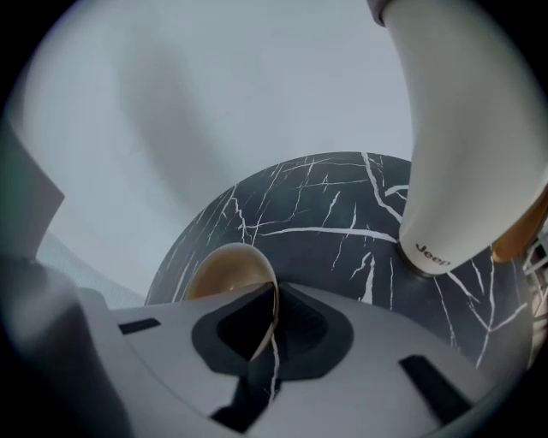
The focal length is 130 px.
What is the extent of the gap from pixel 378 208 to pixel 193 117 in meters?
0.463

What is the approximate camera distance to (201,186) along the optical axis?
420mm

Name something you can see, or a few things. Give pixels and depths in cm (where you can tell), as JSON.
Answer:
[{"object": "white cup", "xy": [467, 128]}, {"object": "bowl", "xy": [225, 272]}, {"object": "table", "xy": [325, 214], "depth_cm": 17.4}]

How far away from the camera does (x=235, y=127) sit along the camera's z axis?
1.000 ft

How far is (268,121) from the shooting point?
0.979 feet

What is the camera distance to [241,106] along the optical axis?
0.876 feet

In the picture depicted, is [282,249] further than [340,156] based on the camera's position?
No

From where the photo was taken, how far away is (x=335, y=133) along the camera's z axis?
29.9cm

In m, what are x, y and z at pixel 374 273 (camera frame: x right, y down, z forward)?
(0.095, 0.052, 0.101)

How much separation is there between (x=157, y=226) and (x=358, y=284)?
780 millimetres

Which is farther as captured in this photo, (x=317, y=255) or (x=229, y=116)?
(x=229, y=116)

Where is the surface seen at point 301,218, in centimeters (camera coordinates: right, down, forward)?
(3.9, -0.1, 19.1)

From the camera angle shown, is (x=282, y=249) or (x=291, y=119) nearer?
(x=282, y=249)

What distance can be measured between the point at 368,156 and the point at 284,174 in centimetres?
18.6

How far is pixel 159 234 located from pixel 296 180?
683 mm

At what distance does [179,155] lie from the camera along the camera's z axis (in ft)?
1.097

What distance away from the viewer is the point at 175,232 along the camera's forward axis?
528 millimetres

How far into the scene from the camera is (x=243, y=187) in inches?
14.73
